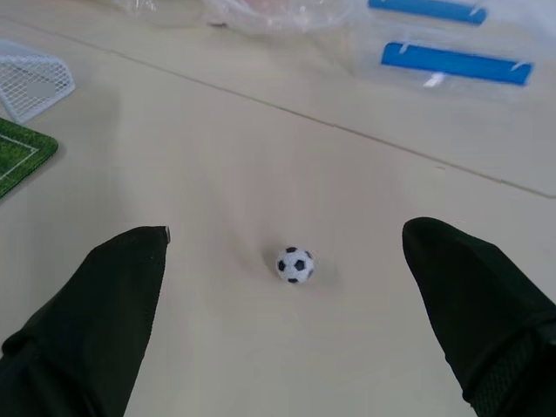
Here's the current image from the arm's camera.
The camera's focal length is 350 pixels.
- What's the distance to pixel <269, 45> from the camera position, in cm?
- That's 40.9cm.
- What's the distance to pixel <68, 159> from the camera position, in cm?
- That's 25.5cm.
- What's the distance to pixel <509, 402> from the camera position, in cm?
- That's 6.2cm.
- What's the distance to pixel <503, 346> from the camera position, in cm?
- That's 6.2cm.
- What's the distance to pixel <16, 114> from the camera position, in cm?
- That's 27.9cm.
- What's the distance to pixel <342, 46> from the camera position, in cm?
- That's 42.3cm.
